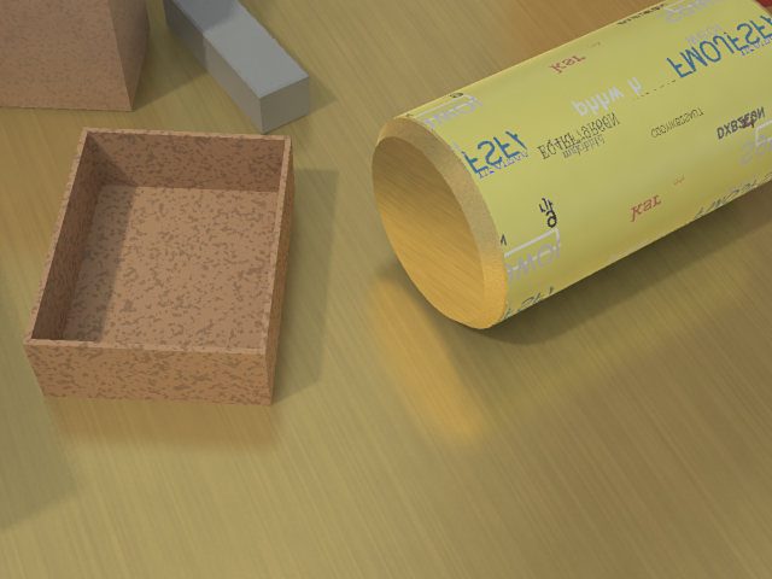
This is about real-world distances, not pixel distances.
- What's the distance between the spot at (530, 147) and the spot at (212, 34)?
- approximately 14.6 cm
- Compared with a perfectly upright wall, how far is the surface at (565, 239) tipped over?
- approximately 23°
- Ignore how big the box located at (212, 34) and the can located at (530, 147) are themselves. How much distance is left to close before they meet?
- approximately 5.6 cm
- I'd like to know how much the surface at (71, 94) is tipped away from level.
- approximately 90°
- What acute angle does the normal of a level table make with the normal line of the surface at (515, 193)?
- approximately 35°
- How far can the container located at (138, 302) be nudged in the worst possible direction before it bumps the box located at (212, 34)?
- approximately 2.6 cm
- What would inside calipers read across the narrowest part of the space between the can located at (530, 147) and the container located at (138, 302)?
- approximately 2.6 cm
